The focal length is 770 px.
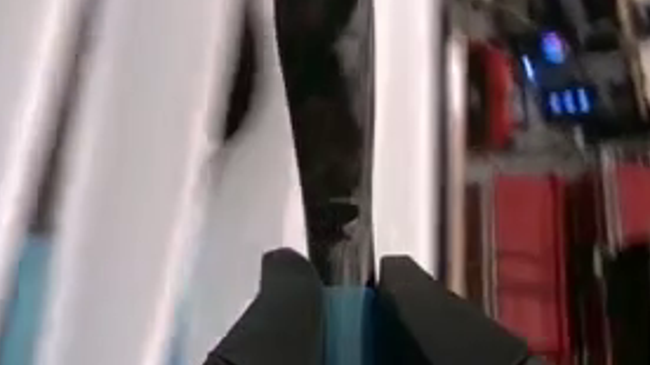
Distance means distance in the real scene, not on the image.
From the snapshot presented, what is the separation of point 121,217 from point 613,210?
2.02 meters

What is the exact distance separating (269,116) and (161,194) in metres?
0.07

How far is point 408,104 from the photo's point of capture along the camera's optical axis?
1.240 feet

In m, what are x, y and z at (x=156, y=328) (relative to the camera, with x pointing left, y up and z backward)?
(0.045, -0.038, -0.199)

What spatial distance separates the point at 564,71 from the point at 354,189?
398.7 centimetres

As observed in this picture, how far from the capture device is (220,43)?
21.9cm

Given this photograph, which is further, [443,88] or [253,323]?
[443,88]

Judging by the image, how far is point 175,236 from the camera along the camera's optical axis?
0.20 metres

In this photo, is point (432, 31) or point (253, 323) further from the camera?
point (432, 31)

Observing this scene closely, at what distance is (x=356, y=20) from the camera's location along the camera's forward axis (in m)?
0.10

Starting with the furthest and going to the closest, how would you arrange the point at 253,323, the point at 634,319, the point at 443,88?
the point at 634,319 → the point at 443,88 → the point at 253,323

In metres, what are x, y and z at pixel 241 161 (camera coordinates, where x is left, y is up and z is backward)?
(0.030, 0.007, -0.267)

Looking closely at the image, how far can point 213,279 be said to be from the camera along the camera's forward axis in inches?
10.16

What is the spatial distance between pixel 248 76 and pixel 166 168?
0.07m

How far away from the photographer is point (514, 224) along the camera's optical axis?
84.42 inches

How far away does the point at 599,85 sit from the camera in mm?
3800

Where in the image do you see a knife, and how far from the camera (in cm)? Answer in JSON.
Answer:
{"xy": [330, 41], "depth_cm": 10.0}

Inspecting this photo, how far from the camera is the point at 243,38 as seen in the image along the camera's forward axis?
26.9 centimetres
